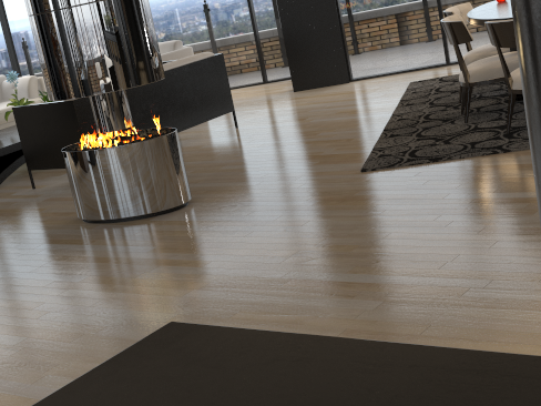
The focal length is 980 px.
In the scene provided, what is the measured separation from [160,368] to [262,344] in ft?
0.41

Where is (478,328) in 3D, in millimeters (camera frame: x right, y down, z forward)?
(792, 482, 3809)

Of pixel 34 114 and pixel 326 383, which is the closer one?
pixel 326 383

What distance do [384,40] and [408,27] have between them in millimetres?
303

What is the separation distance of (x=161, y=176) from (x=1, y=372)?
8.29 feet

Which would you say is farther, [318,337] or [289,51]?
[289,51]

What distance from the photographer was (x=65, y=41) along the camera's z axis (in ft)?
21.0

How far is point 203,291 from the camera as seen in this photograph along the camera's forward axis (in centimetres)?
489

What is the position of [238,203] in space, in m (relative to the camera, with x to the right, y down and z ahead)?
(-0.21, 0.00, 6.57)

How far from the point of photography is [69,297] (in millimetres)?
5208

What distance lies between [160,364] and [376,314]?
3.05 metres

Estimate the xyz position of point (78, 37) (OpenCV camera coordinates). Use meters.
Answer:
(-1.26, -1.09, 6.37)

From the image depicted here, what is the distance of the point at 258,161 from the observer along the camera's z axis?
7836 mm

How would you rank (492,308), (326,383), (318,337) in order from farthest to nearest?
1. (492,308)
2. (318,337)
3. (326,383)

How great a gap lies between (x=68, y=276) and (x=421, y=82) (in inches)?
213

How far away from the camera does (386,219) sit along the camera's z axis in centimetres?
552

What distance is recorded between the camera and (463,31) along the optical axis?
732 centimetres

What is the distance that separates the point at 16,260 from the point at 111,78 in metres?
1.35

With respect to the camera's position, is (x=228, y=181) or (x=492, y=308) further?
(x=228, y=181)

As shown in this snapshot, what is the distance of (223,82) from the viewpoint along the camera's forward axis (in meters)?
9.51

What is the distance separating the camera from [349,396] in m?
1.00

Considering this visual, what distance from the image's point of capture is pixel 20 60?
12518 millimetres

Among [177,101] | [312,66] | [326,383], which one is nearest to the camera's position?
[326,383]
